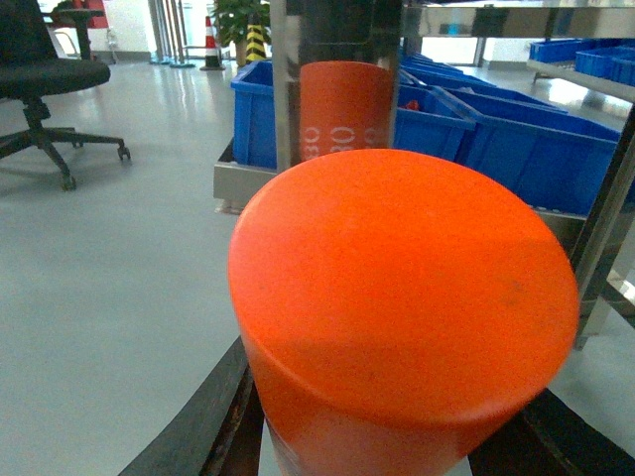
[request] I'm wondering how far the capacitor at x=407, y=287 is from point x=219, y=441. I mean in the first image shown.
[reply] 39 millimetres
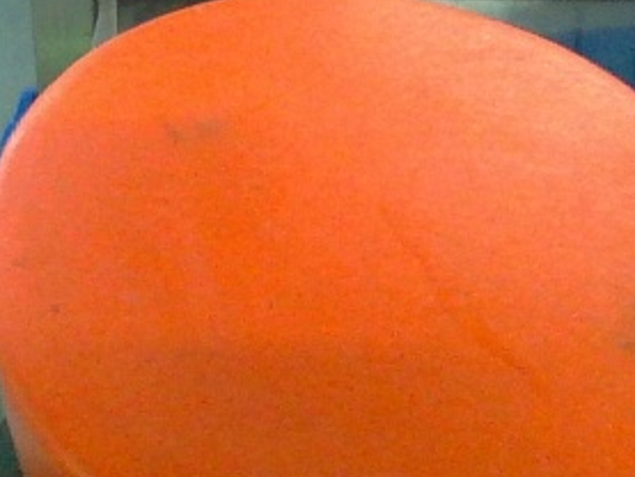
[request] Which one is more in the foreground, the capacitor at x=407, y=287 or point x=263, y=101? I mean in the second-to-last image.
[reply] The capacitor at x=407, y=287
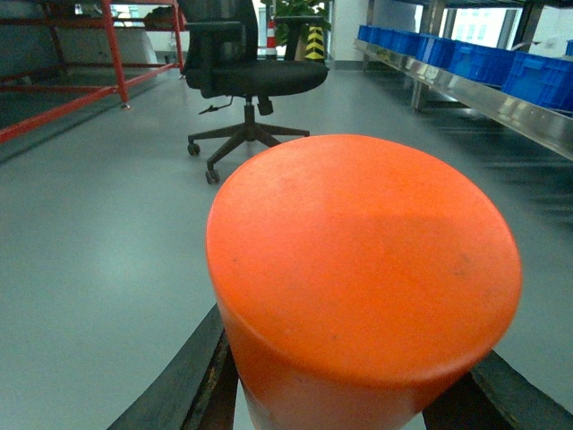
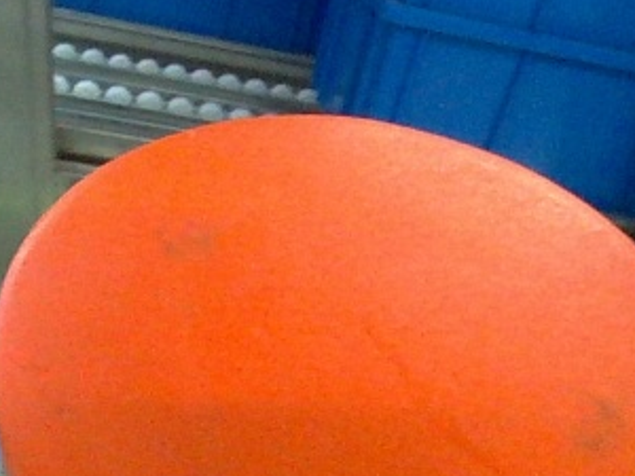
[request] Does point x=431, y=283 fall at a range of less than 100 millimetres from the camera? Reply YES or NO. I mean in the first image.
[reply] YES
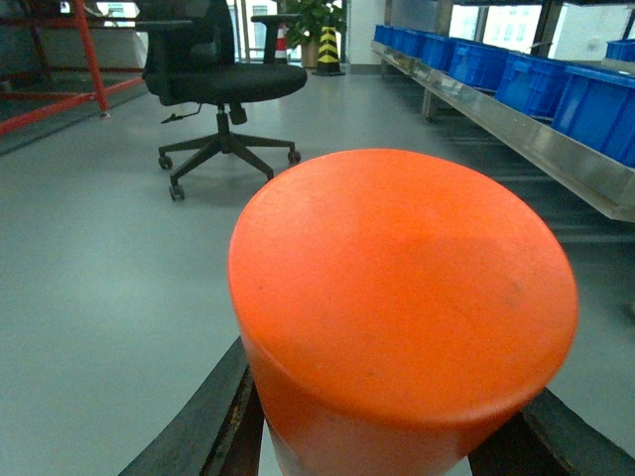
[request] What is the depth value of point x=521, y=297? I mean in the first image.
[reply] 63 millimetres
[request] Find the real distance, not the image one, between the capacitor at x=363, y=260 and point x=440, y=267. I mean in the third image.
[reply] 13 millimetres
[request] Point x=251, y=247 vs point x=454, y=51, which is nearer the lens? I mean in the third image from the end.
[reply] Point x=251, y=247
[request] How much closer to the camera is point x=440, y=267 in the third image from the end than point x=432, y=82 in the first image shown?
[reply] 1357 millimetres
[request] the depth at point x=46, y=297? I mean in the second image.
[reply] 61 millimetres
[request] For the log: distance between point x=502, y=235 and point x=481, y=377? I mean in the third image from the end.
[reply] 28 millimetres
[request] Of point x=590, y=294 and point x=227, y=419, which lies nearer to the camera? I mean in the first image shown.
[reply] Point x=227, y=419
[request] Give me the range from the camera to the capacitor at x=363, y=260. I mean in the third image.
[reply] 62 millimetres
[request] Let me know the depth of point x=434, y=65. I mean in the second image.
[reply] 73 millimetres
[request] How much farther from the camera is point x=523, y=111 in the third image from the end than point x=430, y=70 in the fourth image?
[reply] 410 millimetres
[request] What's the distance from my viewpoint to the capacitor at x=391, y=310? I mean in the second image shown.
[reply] 66 millimetres
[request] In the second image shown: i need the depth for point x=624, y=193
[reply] 70 millimetres
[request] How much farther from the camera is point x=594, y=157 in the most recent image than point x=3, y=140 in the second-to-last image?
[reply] 189 millimetres
